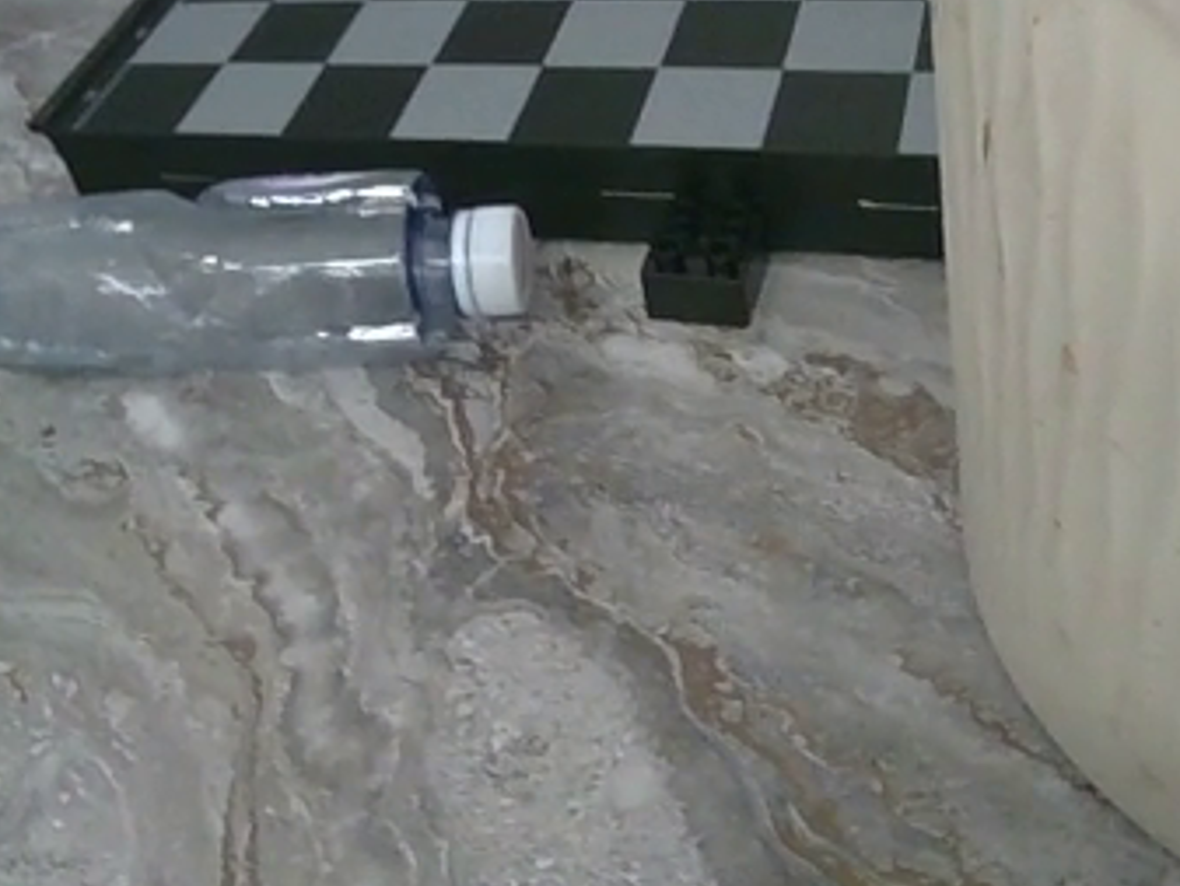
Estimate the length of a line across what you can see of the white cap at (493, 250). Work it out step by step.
Real size ≈ 3.1 cm
Endpoints: (493, 208), (493, 316)
Apparent size = 316 − 208 = 108 px
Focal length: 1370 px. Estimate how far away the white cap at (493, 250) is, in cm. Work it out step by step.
Distance from the camera = focal length × real size ÷ apparent size = 1370 × 3.1 ÷ 108 = 39.3 cm
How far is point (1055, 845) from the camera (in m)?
0.29
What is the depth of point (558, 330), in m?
0.42
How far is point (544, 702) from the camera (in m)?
0.33
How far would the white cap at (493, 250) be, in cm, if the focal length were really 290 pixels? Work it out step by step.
Distance from the camera = focal length × real size ÷ apparent size = 290 × 3.1 ÷ 108 = 8.3 cm
